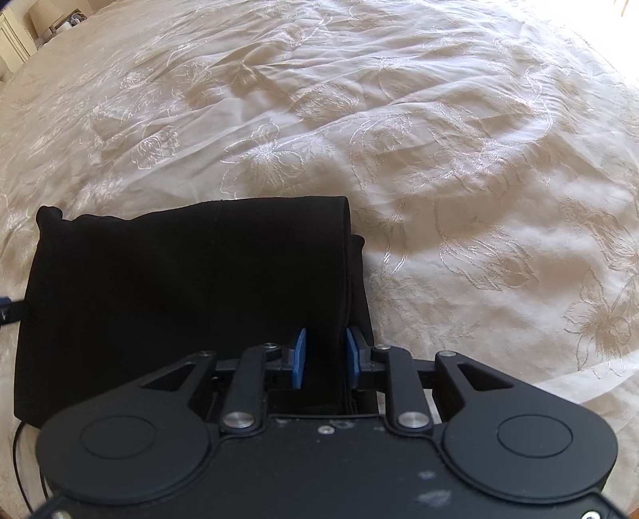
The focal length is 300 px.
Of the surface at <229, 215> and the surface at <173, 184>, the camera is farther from the surface at <173, 184>.
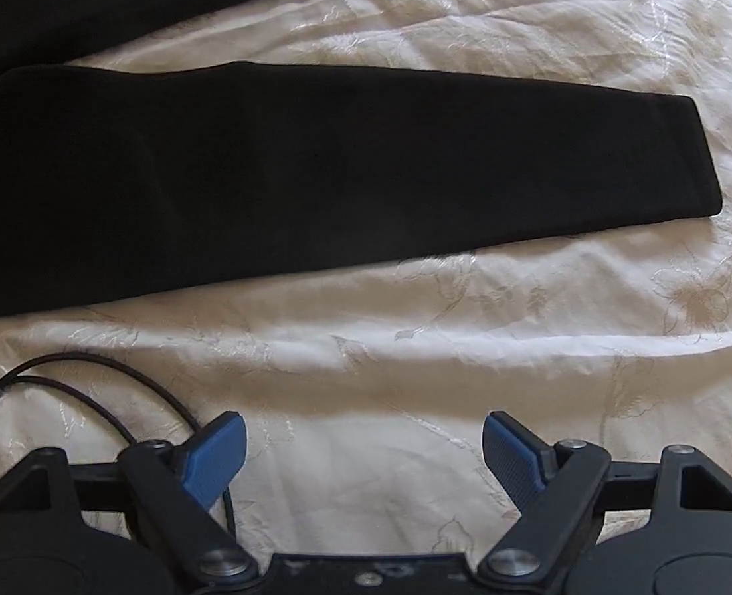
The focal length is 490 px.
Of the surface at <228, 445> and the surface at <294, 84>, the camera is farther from the surface at <294, 84>.
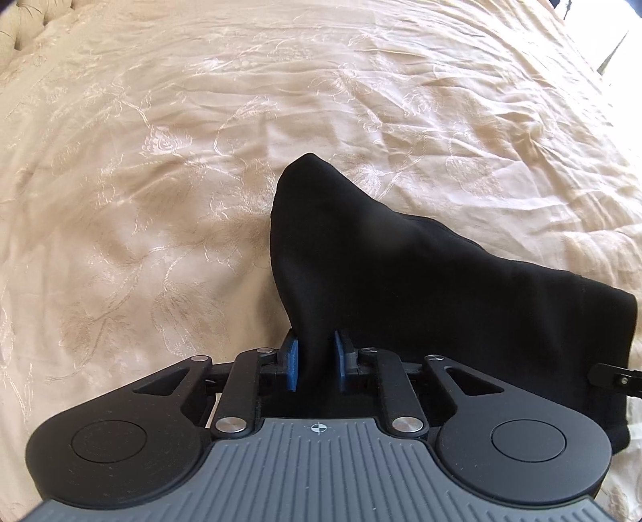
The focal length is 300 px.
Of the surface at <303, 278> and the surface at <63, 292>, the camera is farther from the surface at <63, 292>.
